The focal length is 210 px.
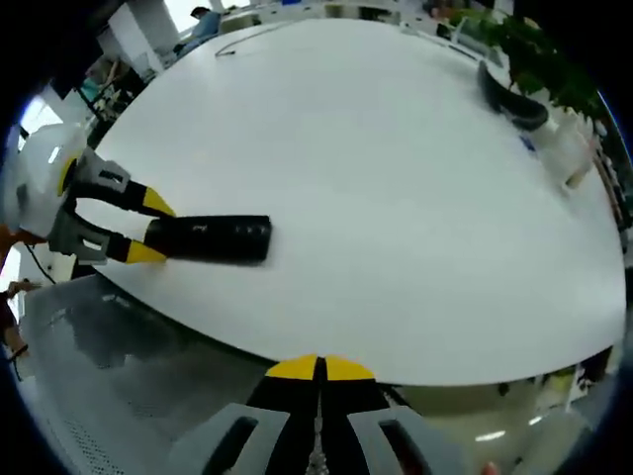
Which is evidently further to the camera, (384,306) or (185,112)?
(185,112)

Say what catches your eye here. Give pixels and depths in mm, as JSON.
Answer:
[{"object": "table", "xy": [396, 198], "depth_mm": 180}]

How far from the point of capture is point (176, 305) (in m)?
0.165

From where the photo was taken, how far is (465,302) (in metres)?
0.150

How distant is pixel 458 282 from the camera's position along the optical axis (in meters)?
0.155

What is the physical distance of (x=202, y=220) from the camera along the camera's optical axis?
168mm

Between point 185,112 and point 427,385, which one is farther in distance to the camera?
point 185,112

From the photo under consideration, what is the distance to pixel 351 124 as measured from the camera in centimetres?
21.0

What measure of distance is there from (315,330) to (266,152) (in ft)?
0.608

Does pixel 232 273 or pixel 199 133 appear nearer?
pixel 232 273

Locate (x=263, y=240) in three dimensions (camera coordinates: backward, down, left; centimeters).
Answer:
(-15.9, -1.1, 4.3)

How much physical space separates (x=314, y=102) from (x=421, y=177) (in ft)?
0.569

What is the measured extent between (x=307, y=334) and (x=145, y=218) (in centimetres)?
24.1

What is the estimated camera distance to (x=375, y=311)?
15.5 centimetres

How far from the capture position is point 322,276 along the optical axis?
0.542 feet

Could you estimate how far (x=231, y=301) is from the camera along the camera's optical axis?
0.537 feet

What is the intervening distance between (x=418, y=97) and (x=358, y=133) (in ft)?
0.495

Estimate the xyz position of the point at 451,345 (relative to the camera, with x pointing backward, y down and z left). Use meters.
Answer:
(-0.141, 0.078, -0.114)
